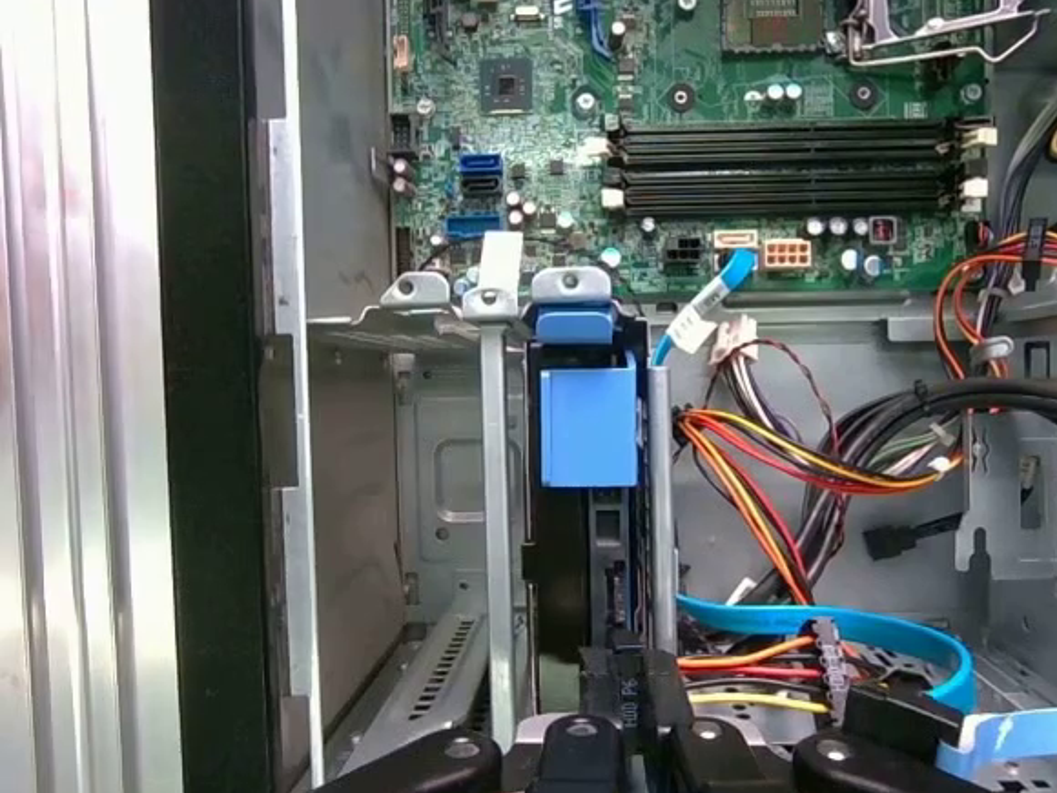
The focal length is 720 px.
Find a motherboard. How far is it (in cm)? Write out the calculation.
Position in the image: (658, 115)
Edge pixels: (390, 126), (975, 126)
Size in the image = 975 - 390 = 585 px
True size ≈ 23.2 cm
Distance from the camera = focal length × true size / size in the image = 720 × 23.2 / 585 = 28.6 cm
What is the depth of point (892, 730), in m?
0.110
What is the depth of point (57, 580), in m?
0.324
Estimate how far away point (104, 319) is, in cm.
32.1
